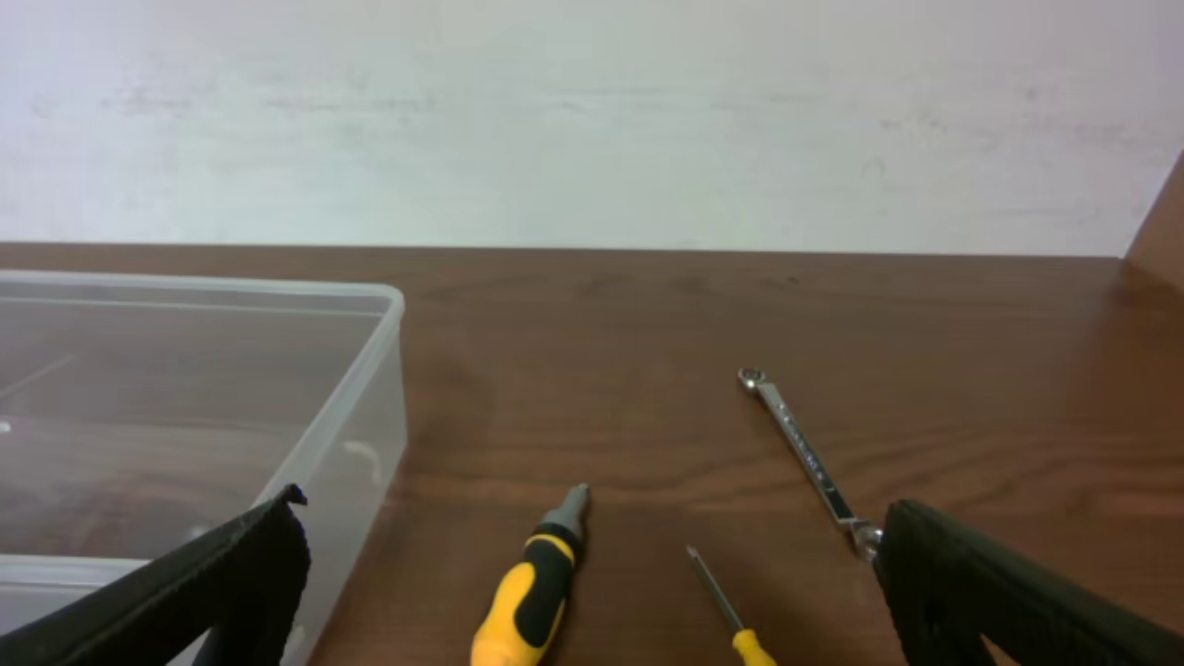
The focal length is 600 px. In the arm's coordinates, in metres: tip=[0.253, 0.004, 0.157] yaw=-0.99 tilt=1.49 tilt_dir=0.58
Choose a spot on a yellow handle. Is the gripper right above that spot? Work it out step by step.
Yellow handle: at (742, 639)
Spot straight below the gripper: below the image
Offset right in the image ≈ 0.061 m
Offset up in the image ≈ 0.088 m
Image right, in the arm's axes = (cos(yaw), sin(yaw)) = (cos(-0.99), sin(-0.99)) = (0.549, -0.836)
Image up, in the arm's axes = (-sin(yaw), cos(yaw)) = (0.836, 0.549)
Move = offset right · image right + offset up · image up = 0.061 · (0.549, -0.836) + 0.088 · (0.836, 0.549) = (0.107, -0.003) m
Goal = tip + move = (0.253, 0.004) + (0.107, -0.003) = (0.360, 0.001) m
Length of the move = √(0.107² + (-0.003)²) = 0.107 m
Lined up (within 0.02 m)? 0.107 ≥ 0.02, so no
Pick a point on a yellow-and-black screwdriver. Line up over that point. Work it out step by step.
Yellow-and-black screwdriver: at (520, 626)
Spot straight below the gripper: below the image
Offset right in the image ≈ -0.027 m
Offset up in the image ≈ 0.080 m
Image right, in the arm's axes = (cos(yaw), sin(yaw)) = (cos(-0.99), sin(-0.99)) = (0.549, -0.836)
Image up, in the arm's axes = (-sin(yaw), cos(yaw)) = (0.836, 0.549)
Move = offset right · image right + offset up · image up = -0.027 · (0.549, -0.836) + 0.080 · (0.836, 0.549) = (0.052, 0.066) m
Goal = tip + move = (0.253, 0.004) + (0.052, 0.066) = (0.305, 0.070) m
Length of the move = √(0.052² + 0.066²) = 0.084 m
Lined up to begin with (within 0.02 m)? 0.084 ≥ 0.02, so no
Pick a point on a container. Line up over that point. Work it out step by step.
Container: at (204, 389)
Spot straight below the gripper: below the image
Offset right in the image ≈ -0.234 m
Offset up in the image ≈ 0.229 m
Image right, in the arm's axes = (cos(yaw), sin(yaw)) = (cos(-0.99), sin(-0.99)) = (0.549, -0.836)
Image up, in the arm's axes = (-sin(yaw), cos(yaw)) = (0.836, 0.549)
Move = offset right · image right + offset up · image up = -0.234 · (0.549, -0.836) + 0.229 · (0.836, 0.549) = (0.063, 0.321) m
Goal = tip + move = (0.253, 0.004) + (0.063, 0.321) = (0.316, 0.325) m
Length of the move = √(0.063² + 0.321²) = 0.327 m
Lined up to begin with (within 0.02 m)? 0.327 ≥ 0.02, so no
